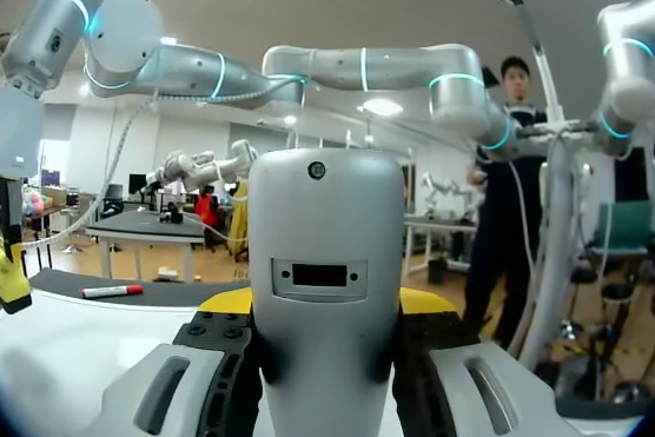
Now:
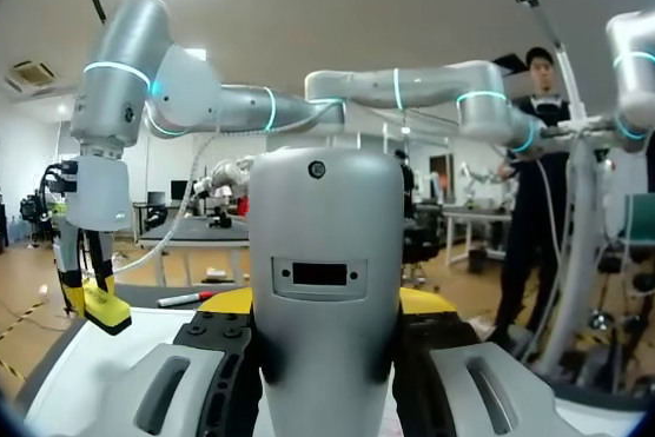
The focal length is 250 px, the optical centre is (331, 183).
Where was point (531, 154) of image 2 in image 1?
[505, 155]
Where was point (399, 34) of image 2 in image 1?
[372, 39]
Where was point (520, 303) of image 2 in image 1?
[484, 315]
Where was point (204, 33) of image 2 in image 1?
[177, 21]
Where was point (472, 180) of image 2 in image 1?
[435, 191]
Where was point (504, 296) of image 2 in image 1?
[468, 307]
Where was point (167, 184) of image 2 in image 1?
[126, 177]
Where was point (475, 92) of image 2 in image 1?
[450, 74]
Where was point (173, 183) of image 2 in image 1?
[132, 176]
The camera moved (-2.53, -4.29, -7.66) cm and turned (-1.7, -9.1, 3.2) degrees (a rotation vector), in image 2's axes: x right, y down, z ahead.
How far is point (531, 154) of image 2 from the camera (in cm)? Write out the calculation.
Match in image 1: (505, 155)
Lens distortion: too large to triangulate
Depth by eye ≈ 60.3 cm
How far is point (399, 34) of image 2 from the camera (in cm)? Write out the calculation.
Match in image 1: (372, 39)
Lens distortion: too large to triangulate
Depth by eye ≈ 223.9 cm
